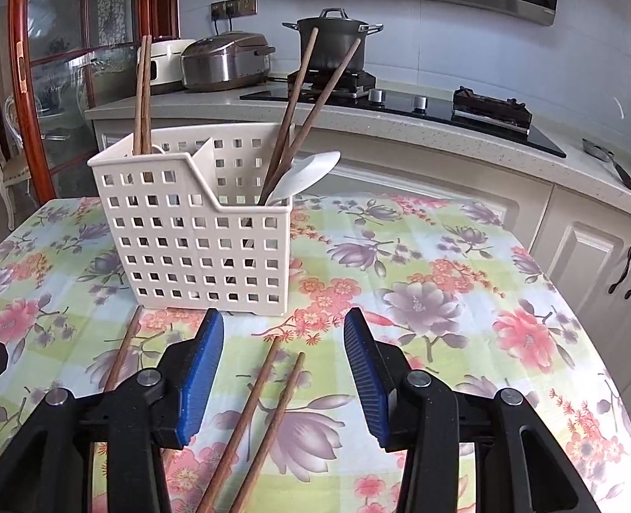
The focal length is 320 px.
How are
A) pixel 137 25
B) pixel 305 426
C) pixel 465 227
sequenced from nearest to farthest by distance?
pixel 305 426 → pixel 465 227 → pixel 137 25

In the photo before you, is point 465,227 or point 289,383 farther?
point 465,227

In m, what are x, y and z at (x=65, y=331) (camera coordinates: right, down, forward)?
(-0.236, 0.076, 0.231)

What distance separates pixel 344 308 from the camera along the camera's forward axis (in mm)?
292

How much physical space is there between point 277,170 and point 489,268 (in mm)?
278

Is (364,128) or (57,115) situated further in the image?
(57,115)

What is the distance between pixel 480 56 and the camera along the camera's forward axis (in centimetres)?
83.7

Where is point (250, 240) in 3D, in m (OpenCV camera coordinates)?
(-0.047, -0.011, 0.230)

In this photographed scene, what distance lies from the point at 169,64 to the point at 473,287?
1.240 metres

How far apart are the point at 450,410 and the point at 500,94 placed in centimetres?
118.4

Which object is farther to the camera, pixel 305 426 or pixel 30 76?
pixel 30 76

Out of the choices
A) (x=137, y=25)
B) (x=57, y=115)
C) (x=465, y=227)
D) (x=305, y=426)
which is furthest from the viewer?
(x=137, y=25)

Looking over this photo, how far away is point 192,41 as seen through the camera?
101.2cm

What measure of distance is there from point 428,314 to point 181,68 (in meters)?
1.225

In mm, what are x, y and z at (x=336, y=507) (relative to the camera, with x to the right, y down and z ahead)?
(17, 150, 148)

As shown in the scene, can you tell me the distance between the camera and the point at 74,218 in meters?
0.405

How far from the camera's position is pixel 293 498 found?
152 mm

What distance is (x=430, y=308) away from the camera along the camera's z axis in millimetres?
294

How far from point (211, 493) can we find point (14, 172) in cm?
266.5

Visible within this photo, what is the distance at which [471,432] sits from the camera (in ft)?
0.222

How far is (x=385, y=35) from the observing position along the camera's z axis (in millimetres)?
934

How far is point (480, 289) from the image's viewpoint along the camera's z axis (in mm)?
318

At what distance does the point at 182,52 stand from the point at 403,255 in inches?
41.75
